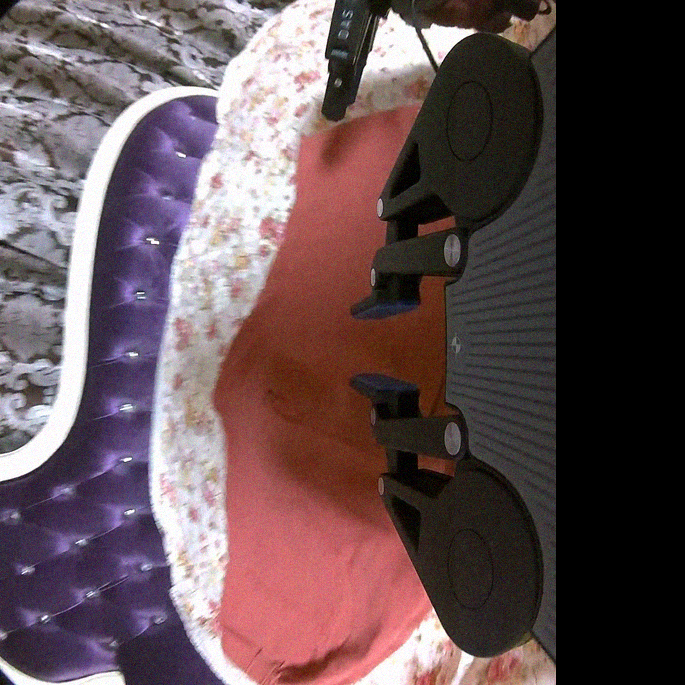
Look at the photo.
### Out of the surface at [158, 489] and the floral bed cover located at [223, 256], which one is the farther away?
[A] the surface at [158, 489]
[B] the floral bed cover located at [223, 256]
[A]

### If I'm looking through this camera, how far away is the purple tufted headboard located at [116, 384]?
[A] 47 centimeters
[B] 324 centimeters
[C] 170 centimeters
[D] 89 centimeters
[A]

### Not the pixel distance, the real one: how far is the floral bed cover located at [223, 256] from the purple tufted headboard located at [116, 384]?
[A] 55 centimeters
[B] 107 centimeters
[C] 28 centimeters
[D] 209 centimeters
[C]

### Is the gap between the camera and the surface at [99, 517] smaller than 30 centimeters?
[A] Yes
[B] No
[B]

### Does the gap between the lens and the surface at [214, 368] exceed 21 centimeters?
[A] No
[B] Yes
[B]

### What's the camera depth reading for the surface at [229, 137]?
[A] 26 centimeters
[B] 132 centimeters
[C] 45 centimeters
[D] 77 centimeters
[C]

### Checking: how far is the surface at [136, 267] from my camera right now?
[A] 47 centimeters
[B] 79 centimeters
[A]

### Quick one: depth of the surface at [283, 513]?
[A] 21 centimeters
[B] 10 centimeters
[A]

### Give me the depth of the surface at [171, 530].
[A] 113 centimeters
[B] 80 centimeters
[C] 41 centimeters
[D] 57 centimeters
[C]

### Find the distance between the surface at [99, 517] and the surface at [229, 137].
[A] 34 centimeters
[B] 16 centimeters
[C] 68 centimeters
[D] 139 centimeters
[C]

